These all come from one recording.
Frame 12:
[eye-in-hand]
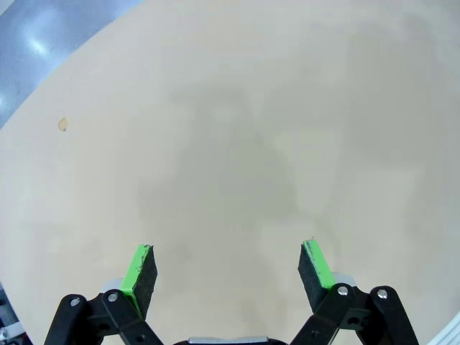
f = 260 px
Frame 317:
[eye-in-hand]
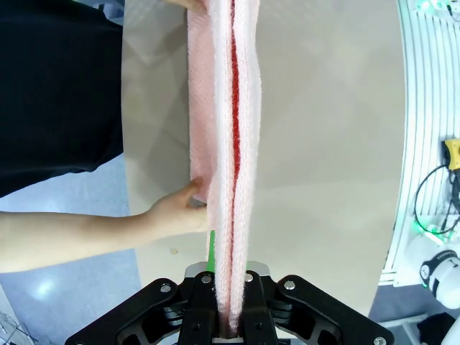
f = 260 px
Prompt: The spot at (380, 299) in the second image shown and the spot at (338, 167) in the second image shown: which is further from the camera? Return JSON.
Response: {"result": "spot at (380, 299) in the second image shown"}

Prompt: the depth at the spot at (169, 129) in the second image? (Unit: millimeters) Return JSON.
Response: {"result_mm": 516}

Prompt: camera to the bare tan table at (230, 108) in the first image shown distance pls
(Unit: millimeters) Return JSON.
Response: {"result_mm": 268}

